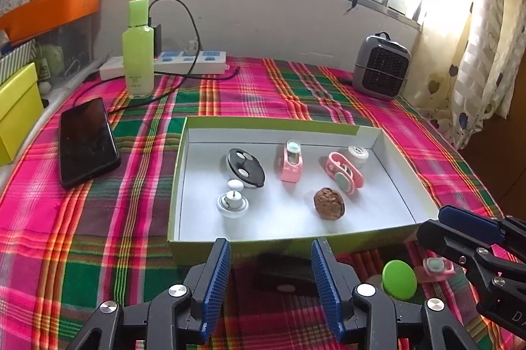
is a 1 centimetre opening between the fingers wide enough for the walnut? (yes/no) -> no
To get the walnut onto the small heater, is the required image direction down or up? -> up
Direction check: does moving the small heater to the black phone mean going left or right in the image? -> left
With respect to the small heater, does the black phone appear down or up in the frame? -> down
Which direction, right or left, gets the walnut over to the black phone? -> left
